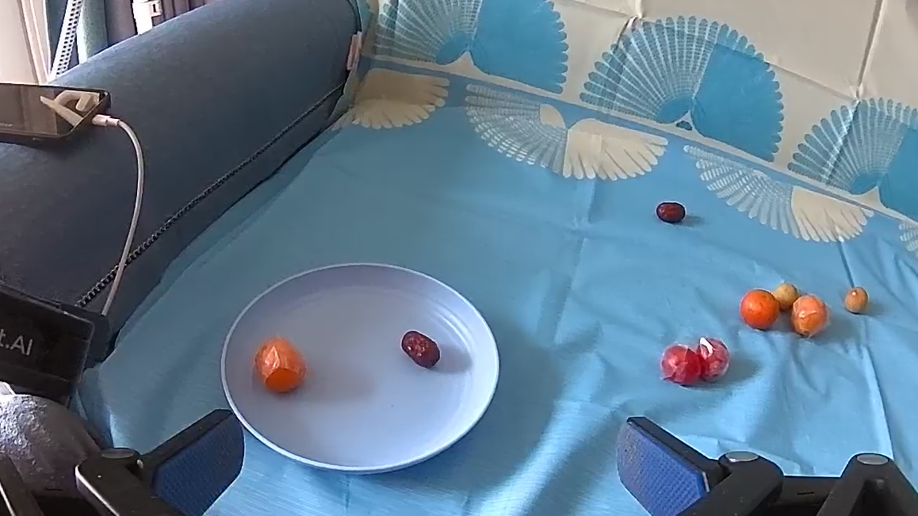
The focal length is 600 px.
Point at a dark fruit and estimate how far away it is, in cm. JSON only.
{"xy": [420, 348], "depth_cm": 43.1}
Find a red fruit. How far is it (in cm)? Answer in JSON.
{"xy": [680, 362], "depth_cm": 43.1}
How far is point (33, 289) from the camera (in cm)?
35.2
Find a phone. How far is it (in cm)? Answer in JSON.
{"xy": [37, 115], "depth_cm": 38.9}
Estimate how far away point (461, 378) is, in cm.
42.7
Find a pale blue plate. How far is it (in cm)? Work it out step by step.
Position in the image: (367, 408)
Endpoints: (221, 367), (498, 367)
Apparent span = 498 - 221 = 277 px
True span ~ 19.7 cm
Distance = focal length * true span / apparent span = 600 * 19.7 / 277 = 42.7 cm
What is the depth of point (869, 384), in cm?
43.2
